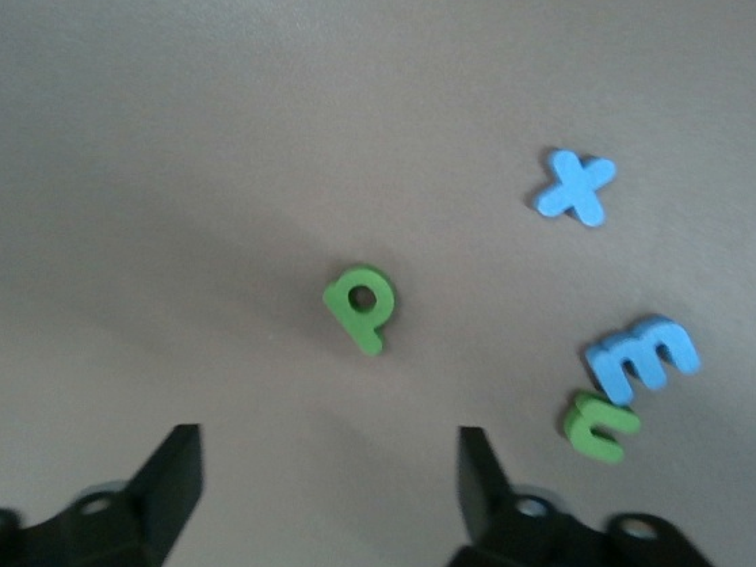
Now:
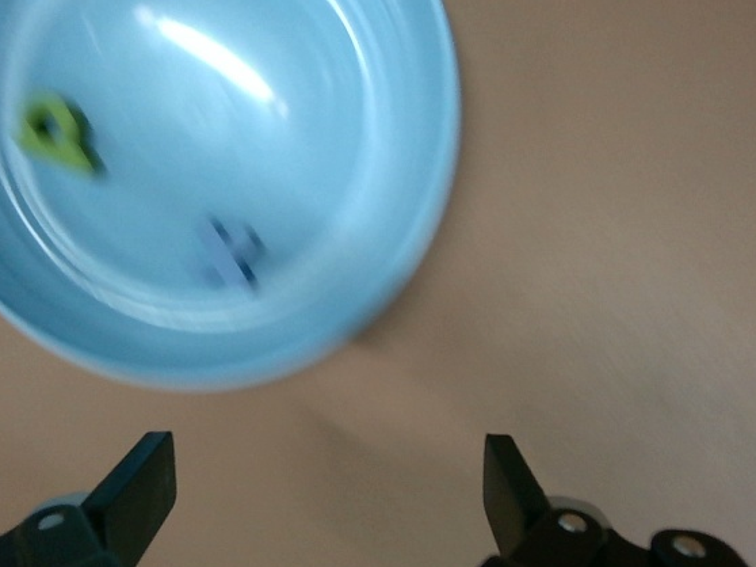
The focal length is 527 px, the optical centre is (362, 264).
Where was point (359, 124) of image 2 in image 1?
out of view
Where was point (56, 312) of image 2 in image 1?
out of view
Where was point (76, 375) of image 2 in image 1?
out of view
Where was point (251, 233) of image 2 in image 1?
out of view
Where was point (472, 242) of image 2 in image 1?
out of view
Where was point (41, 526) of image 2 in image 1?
on the gripper
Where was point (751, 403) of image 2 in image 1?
out of view
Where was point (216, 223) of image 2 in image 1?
out of view
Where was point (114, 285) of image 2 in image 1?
out of view
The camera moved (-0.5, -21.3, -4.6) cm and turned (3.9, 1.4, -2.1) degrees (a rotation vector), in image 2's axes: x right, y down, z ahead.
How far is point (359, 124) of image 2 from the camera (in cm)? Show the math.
Same point in image 1: out of view, so can't triangulate
Depth ≈ 19.5 cm
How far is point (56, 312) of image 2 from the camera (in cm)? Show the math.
Same point in image 1: out of view, so can't triangulate
Depth ≈ 20.5 cm
